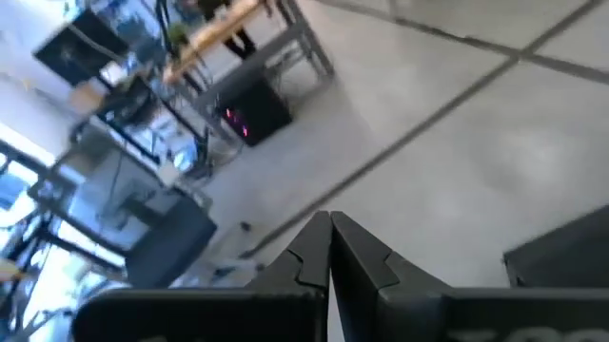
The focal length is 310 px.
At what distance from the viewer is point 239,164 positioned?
271.1 centimetres

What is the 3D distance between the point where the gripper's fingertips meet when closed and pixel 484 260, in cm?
135.9

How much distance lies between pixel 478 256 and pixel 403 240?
0.320 metres

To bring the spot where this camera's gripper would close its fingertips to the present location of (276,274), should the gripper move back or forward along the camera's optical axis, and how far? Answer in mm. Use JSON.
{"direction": "back", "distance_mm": 48}

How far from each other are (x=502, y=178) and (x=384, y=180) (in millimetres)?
574

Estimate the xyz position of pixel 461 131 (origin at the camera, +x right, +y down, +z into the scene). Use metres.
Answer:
(0.849, -0.233, 1.687)

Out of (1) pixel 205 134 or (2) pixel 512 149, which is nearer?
(2) pixel 512 149

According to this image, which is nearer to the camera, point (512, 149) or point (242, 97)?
point (512, 149)

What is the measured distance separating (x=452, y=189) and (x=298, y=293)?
5.332 feet

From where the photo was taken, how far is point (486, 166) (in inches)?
58.19

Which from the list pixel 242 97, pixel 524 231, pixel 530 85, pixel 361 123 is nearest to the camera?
pixel 524 231

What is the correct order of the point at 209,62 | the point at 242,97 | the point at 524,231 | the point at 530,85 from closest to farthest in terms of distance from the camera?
the point at 524,231 → the point at 530,85 → the point at 242,97 → the point at 209,62

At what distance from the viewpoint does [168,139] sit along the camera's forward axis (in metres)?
3.389

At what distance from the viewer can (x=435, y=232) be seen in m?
1.406

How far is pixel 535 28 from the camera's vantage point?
1883 mm

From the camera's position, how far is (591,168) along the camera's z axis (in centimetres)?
123.2

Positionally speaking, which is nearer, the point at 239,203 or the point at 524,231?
the point at 524,231

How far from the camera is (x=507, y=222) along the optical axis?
1.270 m

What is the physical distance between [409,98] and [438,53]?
1.543ft

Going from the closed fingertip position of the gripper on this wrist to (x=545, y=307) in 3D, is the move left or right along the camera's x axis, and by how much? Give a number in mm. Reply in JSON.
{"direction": "right", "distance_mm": 18}

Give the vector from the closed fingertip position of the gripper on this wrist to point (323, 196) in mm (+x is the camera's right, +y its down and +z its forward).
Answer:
(92, 121, 1827)

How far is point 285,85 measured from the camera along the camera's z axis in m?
3.203

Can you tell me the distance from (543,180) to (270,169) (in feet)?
5.606

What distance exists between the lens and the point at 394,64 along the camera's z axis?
2.437 meters

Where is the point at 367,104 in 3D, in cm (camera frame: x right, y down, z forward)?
(45.4, -52.1, 229.6)

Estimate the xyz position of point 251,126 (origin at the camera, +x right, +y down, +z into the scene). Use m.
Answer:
(-0.476, -0.407, 2.668)

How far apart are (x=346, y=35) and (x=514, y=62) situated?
177.5 cm
